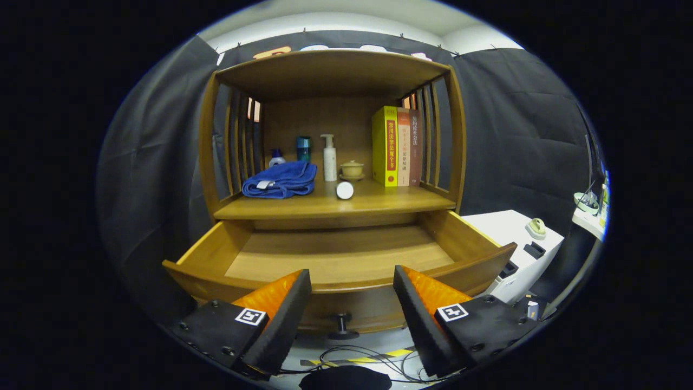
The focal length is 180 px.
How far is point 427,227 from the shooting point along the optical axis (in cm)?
48.9

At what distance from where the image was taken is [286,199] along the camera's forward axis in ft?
1.358

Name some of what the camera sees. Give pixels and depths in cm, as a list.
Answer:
- white pump bottle (329, 158): 61.9 cm
- small lidded cup (352, 169): 60.1 cm
- folded blue towel (281, 180): 42.9 cm
- round white jar (344, 190): 40.7 cm
- countertop (390, 203): 38.9 cm
- teal canister (303, 148): 59.5 cm

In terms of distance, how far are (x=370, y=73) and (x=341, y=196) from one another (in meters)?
0.399

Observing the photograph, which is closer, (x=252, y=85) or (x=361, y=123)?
(x=252, y=85)

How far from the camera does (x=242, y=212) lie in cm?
33.6

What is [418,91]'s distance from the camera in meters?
0.437

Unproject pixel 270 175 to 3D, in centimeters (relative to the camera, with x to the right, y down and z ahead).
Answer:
(-21.7, -8.2, 44.3)

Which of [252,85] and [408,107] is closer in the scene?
[252,85]

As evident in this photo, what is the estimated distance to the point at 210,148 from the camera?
28.9 centimetres

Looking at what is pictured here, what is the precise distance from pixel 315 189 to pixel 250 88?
17.12 inches

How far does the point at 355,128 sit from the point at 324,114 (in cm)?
14.2

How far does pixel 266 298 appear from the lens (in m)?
0.090

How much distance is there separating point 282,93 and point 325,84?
16.2cm

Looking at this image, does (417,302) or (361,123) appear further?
(361,123)

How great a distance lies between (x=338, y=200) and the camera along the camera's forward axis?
0.411m

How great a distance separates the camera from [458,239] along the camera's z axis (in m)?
0.339

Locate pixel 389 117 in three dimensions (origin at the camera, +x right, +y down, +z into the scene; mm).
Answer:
(114, -286, 463)
